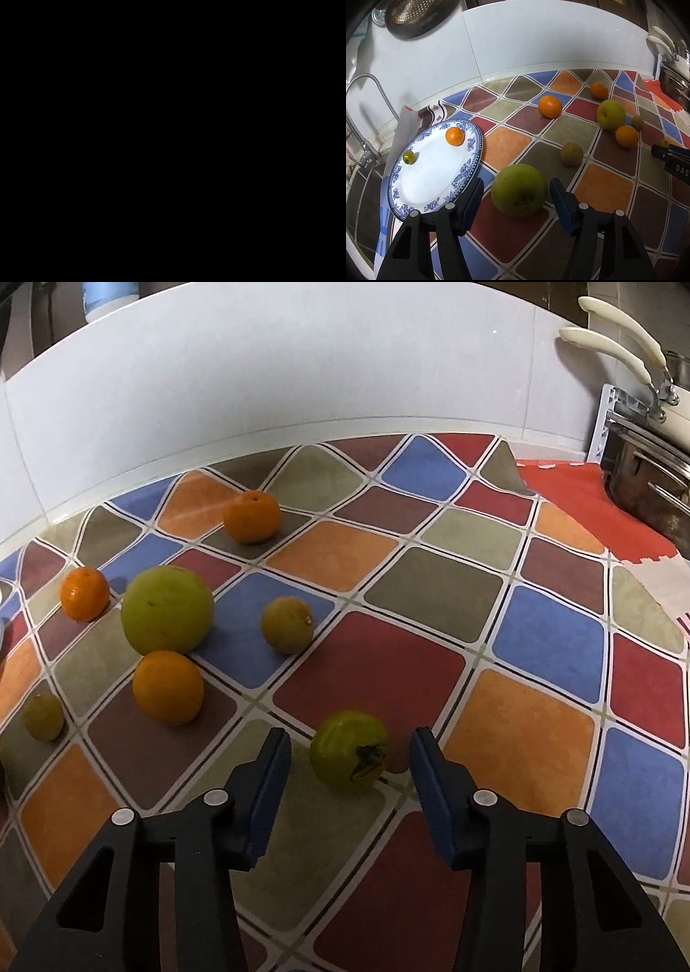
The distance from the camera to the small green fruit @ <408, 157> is 19.2 centimetres.
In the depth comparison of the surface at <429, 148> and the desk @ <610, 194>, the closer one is the desk @ <610, 194>.
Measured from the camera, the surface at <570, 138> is 17.9 centimetres away.
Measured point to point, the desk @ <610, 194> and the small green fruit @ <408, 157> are 32.3 centimetres apart.
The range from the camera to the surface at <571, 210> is 7.1 centimetres.
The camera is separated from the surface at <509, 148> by 18.6 centimetres.
